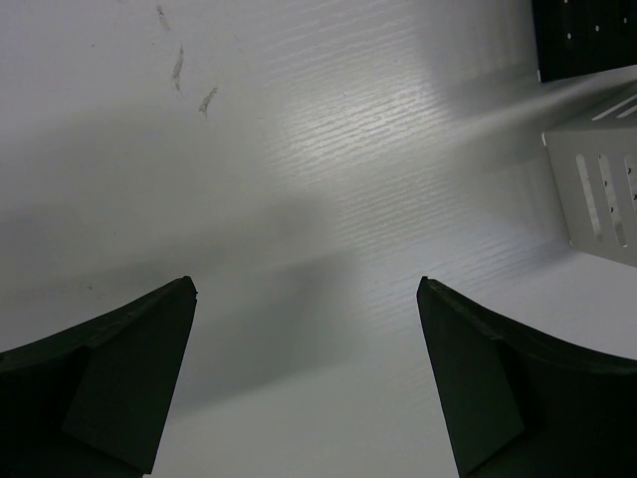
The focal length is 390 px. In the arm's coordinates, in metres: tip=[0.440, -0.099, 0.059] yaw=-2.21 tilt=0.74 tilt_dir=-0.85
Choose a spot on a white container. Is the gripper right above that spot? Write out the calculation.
White container: pixel (597, 190)
Spot straight below the gripper: (290, 262)
Offset right in the image ≈ 0.150 m
Offset up in the image ≈ 0.034 m
Image right, in the arm's axes = (cos(yaw), sin(yaw)) = (cos(-2.21), sin(-2.21)) = (-0.597, -0.803)
Image up, in the arm's axes = (-sin(yaw), cos(yaw)) = (0.803, -0.597)
Move = offset right × image right + offset up × image up = 0.150 × (-0.597, -0.803) + 0.034 × (0.803, -0.597) = (-0.062, -0.141) m
New position = tip + move = (0.440, -0.099) + (-0.062, -0.141) = (0.378, -0.240) m
Distance to move = √((-0.062)² + (-0.141)²) = 0.154 m
Lined up (within 0.02 m)? 0.154 ≥ 0.02, so no
